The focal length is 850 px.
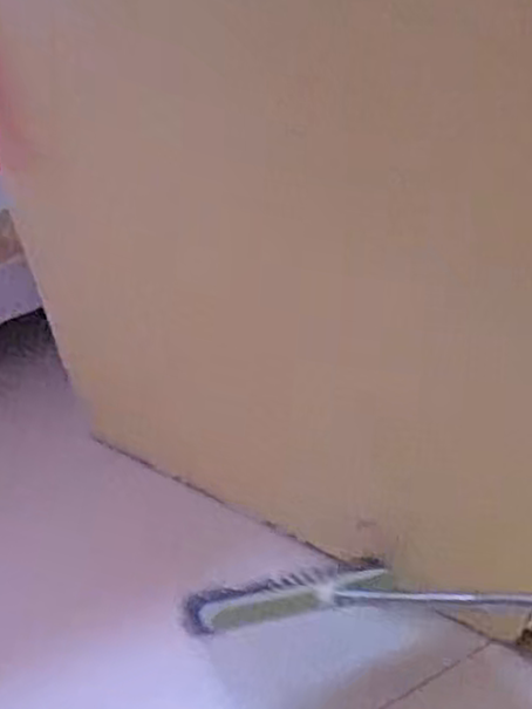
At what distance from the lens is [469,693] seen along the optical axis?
1126mm

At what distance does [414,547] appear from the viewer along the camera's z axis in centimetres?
99.0

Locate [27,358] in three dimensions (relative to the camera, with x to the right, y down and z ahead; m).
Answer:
(-0.416, 0.009, 1.507)

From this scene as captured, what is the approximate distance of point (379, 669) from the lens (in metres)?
1.15

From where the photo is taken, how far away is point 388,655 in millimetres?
1157

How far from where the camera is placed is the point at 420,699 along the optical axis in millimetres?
1131

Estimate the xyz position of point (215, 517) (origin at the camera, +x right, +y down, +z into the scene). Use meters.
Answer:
(-0.081, 0.267, 1.375)

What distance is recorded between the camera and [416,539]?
976 millimetres

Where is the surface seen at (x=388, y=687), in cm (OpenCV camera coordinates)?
(17.0, 46.0, 114.2)

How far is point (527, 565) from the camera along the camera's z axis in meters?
0.97

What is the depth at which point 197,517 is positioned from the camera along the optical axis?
139.3 centimetres

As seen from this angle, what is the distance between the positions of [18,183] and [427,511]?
23.82 inches

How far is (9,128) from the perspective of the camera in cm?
95.6

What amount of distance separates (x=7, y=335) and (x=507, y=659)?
3.160ft
